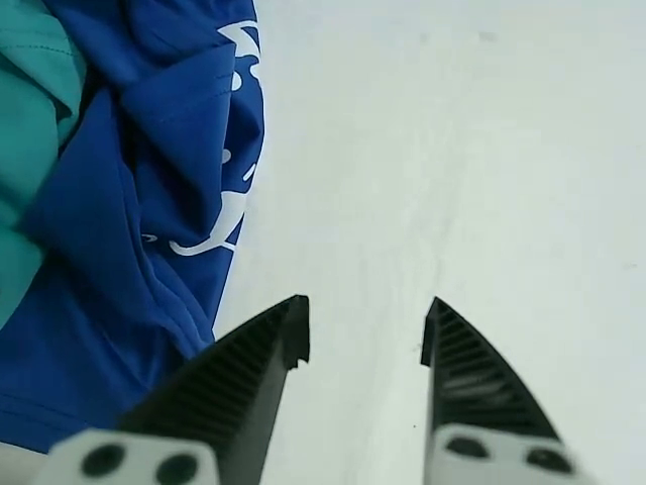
camera distance: the point at 453,163 less than the blue shirt at pixel 132,201? Answer in JSON.
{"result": false}

So how far is the blue shirt at pixel 132,201 from the point at 568,258 (m)? Answer in JSON.
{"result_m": 0.233}

Looking at this photo, is the point at 179,440 or the point at 240,108 farther from where the picture was taken? Answer in JSON.
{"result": "point at 240,108"}

Verify: the point at 291,460 has smaller depth from the camera than the point at 568,258. Answer in JSON.
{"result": true}

Estimate the distance from the camera to the point at 31,94. (Unit: m) Answer in JSON.
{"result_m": 0.177}

From this vantage point, how far off is the point at 366,360 (m)? Answer in JSON.
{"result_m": 0.232}

